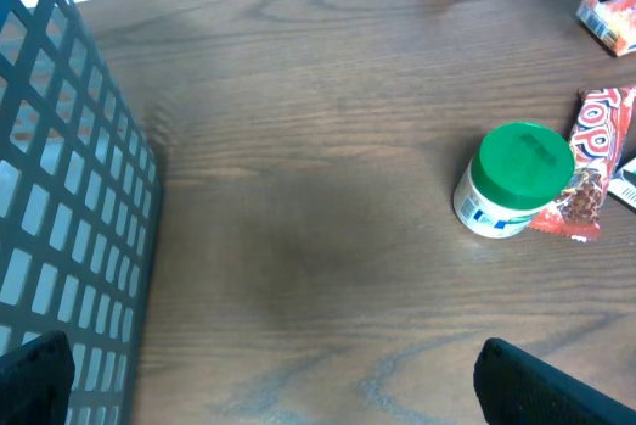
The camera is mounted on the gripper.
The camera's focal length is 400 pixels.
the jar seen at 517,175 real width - 6 cm
